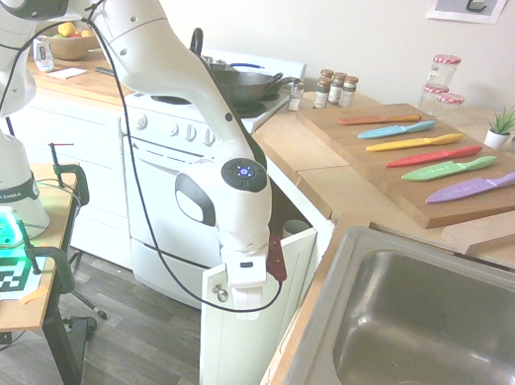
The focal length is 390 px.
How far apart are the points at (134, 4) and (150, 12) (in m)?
0.023
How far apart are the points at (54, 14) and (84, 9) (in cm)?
4.2
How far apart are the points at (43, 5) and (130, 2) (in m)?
0.120
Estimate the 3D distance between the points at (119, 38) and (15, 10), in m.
0.148
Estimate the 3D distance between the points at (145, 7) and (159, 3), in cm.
3.5
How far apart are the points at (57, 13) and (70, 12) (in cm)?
2.8
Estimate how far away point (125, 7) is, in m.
0.534
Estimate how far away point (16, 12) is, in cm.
54.6
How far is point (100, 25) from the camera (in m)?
0.553
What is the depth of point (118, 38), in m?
0.553
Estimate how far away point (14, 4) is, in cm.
53.6
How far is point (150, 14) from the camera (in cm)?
54.6
